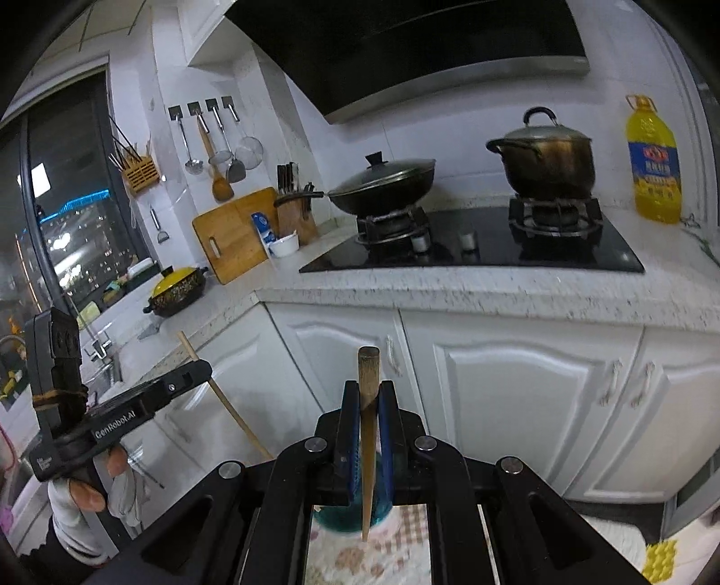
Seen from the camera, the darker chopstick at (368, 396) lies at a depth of 114 mm.
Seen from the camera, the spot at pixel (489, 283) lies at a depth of 377 mm.
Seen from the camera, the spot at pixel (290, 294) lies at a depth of 642 mm.
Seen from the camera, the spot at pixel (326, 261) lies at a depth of 696 mm.
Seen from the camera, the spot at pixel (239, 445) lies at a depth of 734 mm.
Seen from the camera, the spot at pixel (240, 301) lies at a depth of 702 mm.
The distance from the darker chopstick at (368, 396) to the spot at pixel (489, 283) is 332 mm.
